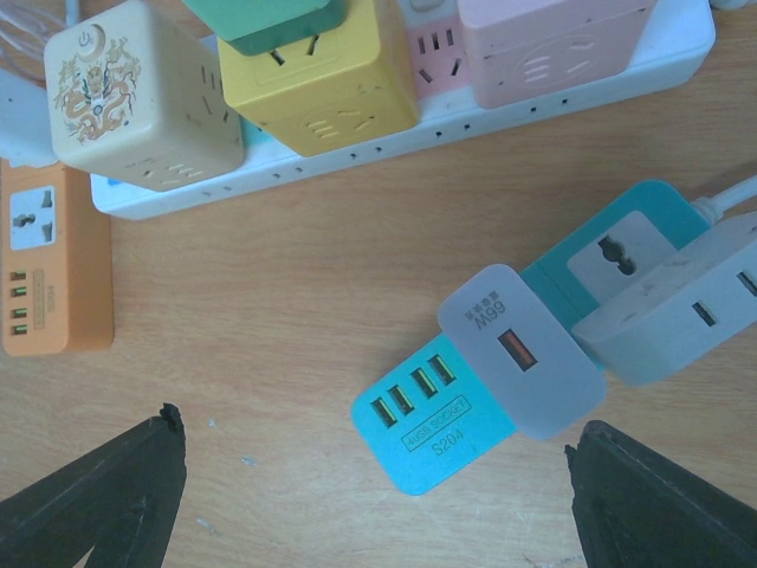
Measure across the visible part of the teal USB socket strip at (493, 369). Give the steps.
True size: about 15.7 cm
Opposite edges: (372, 452), (708, 224)
Size in pixels = sqrt((708 - 372)^2 + (452 - 224)^2) = 406 px
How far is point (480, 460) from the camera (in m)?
0.214
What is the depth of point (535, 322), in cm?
13.6
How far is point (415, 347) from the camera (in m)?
0.226
